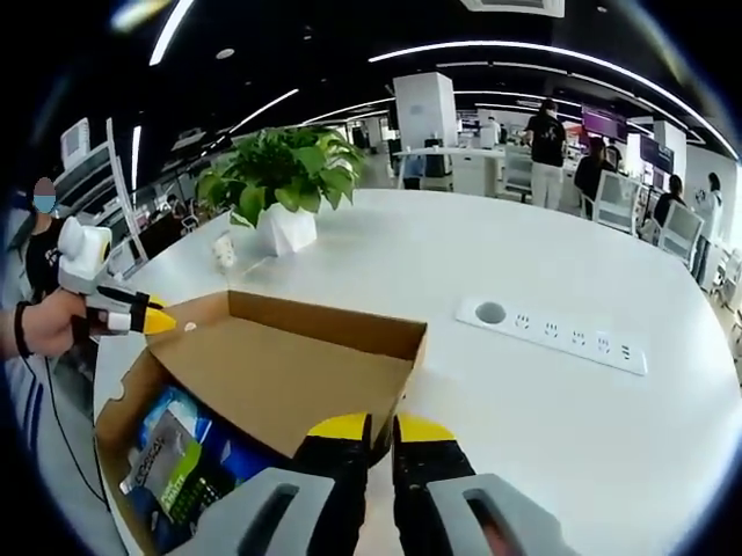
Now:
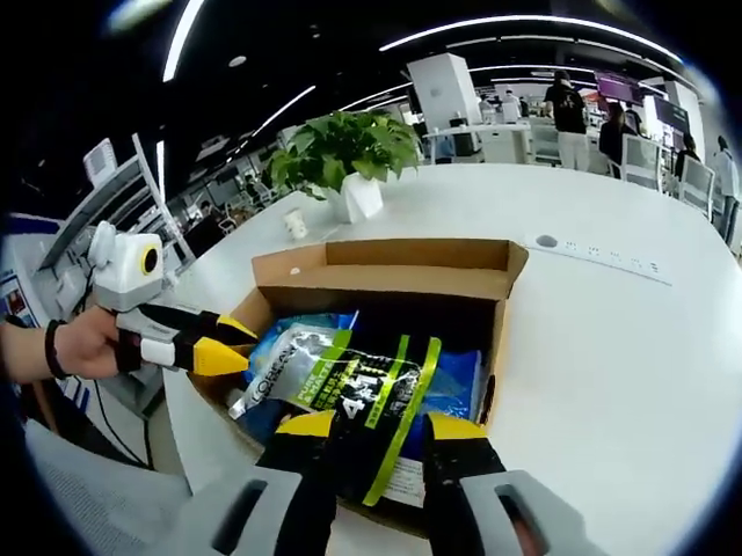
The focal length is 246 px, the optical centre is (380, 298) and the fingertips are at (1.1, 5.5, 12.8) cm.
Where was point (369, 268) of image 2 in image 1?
[271, 331]
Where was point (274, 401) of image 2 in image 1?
[148, 492]
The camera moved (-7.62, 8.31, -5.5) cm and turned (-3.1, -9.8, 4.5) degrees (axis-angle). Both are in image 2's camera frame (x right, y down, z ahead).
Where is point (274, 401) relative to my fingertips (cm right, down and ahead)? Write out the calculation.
In image 1: (148, 492)
Lens distortion: too large to triangulate
Depth: about 17.5 cm
Right of the camera: about -8.7 cm
Down from the camera: about 8.4 cm
Offset = (right, down, depth) - fingertips = (-8.7, 8.4, 17.5) - (1.1, 5.5, 12.8) = (-9.8, 2.9, 4.7) cm
Would the fingertips close on that exact spot? no
